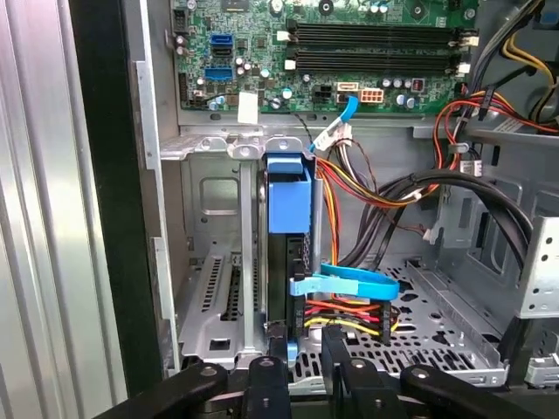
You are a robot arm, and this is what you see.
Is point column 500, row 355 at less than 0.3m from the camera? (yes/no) Yes
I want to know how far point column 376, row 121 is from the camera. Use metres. 0.312m
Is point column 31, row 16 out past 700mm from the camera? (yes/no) No
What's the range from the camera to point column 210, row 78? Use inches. 11.0in
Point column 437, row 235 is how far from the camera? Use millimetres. 293mm
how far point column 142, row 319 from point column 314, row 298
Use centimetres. 8.9cm
